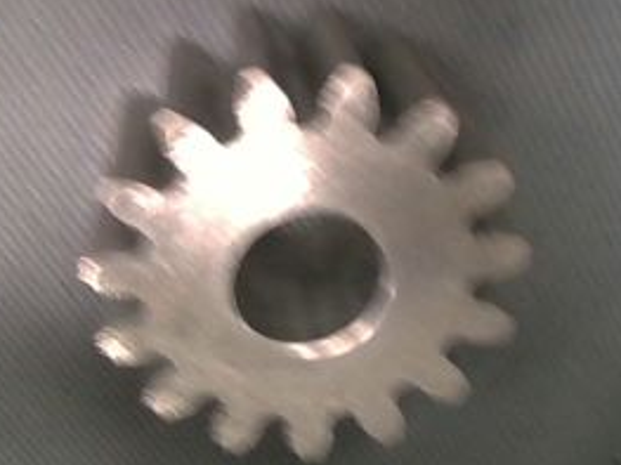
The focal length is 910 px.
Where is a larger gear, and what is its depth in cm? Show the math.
Pixel: (286, 168)
Opposite edges: (135, 300), (480, 217)
Apparent size = √((480 − 135)² + (300 − 217)²) = 355 px
Actual size ≈ 3.4 cm
Depth = focal length × actual size ÷ apparent size = 910 × 3.4 ÷ 355 = 8.7 cm
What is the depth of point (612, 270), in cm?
11.9
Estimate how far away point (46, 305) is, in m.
0.117
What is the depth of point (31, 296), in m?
0.116
